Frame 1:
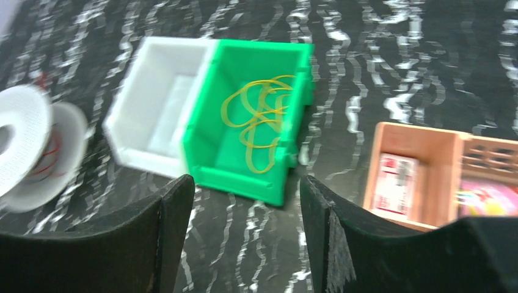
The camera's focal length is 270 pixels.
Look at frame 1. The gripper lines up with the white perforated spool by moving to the left.
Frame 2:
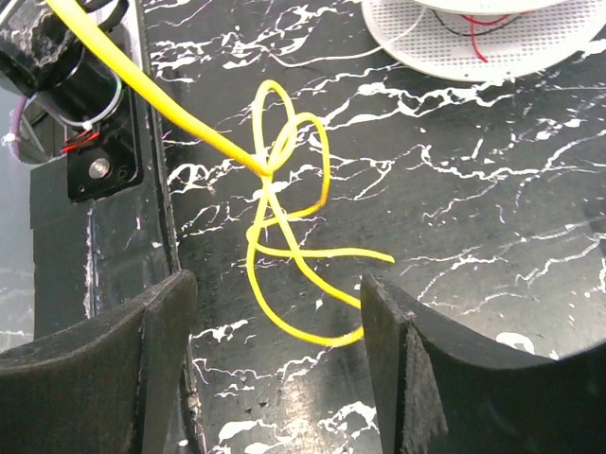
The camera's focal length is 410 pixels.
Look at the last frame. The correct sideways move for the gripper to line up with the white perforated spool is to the right.
